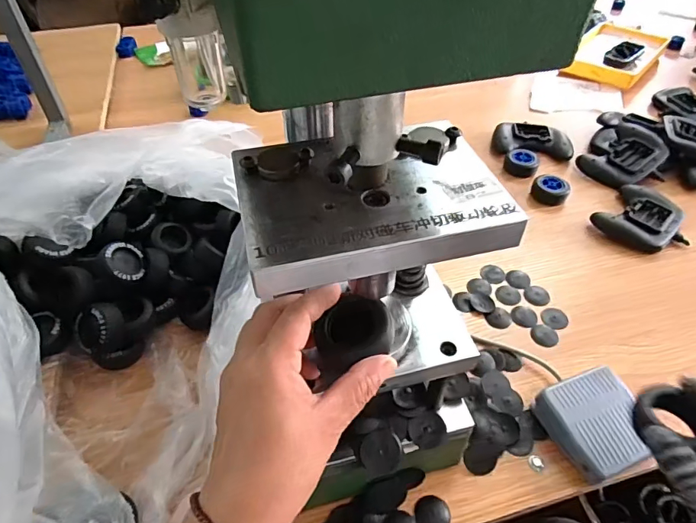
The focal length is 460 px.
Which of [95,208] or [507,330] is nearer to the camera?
[95,208]

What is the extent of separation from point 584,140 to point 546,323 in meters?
0.439

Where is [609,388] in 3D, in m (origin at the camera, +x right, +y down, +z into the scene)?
(0.253, 0.122, 0.459)

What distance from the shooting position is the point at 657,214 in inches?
27.01

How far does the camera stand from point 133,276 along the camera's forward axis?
0.494 metres

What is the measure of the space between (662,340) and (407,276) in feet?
1.291

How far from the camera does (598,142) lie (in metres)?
0.812

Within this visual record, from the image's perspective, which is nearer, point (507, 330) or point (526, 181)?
point (507, 330)

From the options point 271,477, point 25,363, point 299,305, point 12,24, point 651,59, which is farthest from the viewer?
point 651,59

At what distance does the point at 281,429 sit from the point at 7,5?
2.377 ft

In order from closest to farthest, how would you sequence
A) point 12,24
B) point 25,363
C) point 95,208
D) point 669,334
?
point 25,363, point 95,208, point 669,334, point 12,24

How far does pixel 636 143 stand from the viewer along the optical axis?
0.771 meters

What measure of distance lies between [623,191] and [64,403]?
2.611ft

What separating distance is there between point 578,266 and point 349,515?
1.417 feet

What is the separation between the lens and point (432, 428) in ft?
1.220

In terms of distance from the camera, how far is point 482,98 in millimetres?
994

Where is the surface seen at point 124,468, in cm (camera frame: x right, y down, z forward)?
(-19.7, 18.1, 41.6)

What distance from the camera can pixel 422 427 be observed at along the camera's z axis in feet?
1.223

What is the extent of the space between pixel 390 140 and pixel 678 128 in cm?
82.1

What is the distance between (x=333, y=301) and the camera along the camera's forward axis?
0.296 meters

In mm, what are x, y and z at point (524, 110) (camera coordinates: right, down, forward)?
(353, -302, 917)

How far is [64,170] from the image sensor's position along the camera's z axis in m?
0.426

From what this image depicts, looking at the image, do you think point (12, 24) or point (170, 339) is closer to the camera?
point (170, 339)
